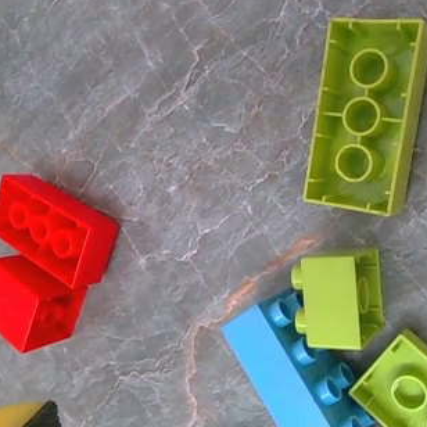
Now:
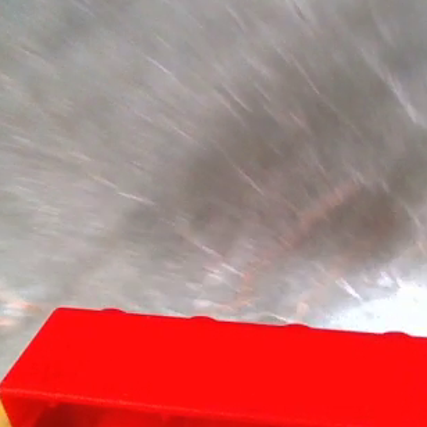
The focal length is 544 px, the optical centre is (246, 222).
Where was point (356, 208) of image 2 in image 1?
[126, 106]
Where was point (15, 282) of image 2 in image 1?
out of view
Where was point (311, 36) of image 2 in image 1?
[118, 25]
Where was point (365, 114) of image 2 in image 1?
[133, 61]
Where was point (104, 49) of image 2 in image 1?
[49, 23]
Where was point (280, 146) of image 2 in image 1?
[102, 73]
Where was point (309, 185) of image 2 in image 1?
[110, 93]
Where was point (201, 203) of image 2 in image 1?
[71, 98]
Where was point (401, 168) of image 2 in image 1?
[143, 88]
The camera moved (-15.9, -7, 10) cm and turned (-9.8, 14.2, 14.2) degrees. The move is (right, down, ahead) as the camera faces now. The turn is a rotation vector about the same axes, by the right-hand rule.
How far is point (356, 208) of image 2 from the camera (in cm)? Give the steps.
Match in image 1: (126, 106)
Lens distortion: small
With the camera's turn undone = (126, 106) rotated by (9.8, -14.2, -14.2) degrees = (-79, 44)
Shift in x = -79 − 356 = -435 px
Pixels from centre = -79 − 246 = -325 px
Depth = (focal length × move right − pixels from centre × move ahead) / shift = (544 × (-15.9) − (-325) × 10) / (-435) = (-8649.6 − (-3250)) / (-435) = -5399.6 / (-435) = 12.4 cm
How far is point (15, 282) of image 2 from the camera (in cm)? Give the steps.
Match in image 1: out of view, so can't triangulate
Depth by eye ≈ 14.7 cm
